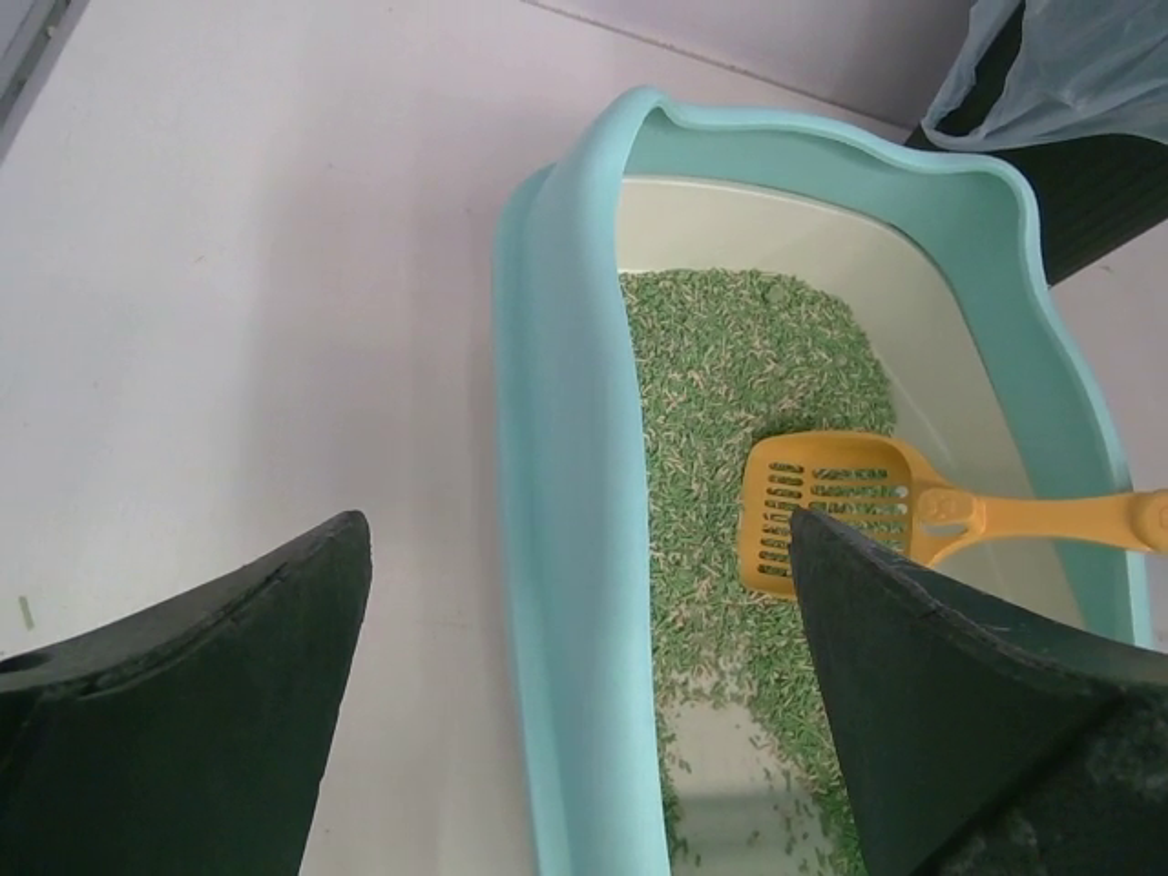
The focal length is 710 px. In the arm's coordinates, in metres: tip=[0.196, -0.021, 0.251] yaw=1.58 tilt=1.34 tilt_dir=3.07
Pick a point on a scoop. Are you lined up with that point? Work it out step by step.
Scoop: pixel (873, 482)
Spot straight below the gripper: (440, 675)
Gap right in the image ≈ 0.235 m
Gap up in the image ≈ 0.108 m
Image right, in the arm's axes = (cos(yaw), sin(yaw)) = (cos(1.58), sin(1.58)) = (-0.009, 1.000)
Image up, in the arm's axes = (-sin(yaw), cos(yaw)) = (-1.000, -0.009)
Move = gap right * image right + gap up * image up = 0.235 * (-0.009, 1.000) + 0.108 * (-1.000, -0.009) = (-0.110, 0.234) m
Goal = tip + move = (0.196, -0.021) + (-0.110, 0.234) = (0.086, 0.213) m
Length of the move = sqrt((-0.110)^2 + 0.234^2) = 0.259 m
Lined up (within 0.02 m)? 0.259 >= 0.02, so no
